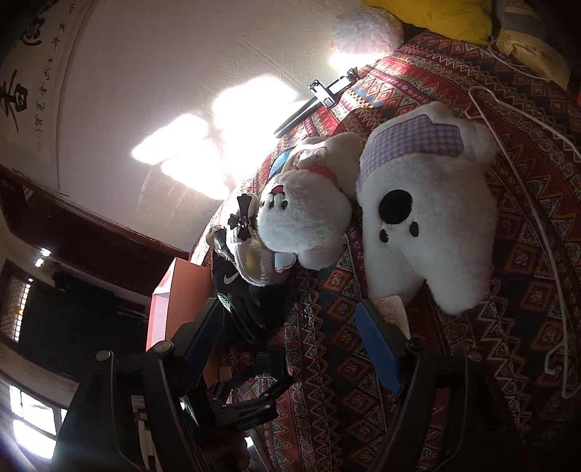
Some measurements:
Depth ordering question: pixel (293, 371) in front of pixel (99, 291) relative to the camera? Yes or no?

Yes.

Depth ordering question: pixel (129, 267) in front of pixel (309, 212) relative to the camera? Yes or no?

No.

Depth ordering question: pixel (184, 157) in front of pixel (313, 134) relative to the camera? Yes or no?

No.

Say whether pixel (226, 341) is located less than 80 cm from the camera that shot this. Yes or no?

Yes.

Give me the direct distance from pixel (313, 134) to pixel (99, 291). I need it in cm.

Around 221.0 cm.

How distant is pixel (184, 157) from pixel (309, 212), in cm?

Around 62.7 cm.

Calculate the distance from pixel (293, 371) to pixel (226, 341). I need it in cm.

Around 19.0 cm.

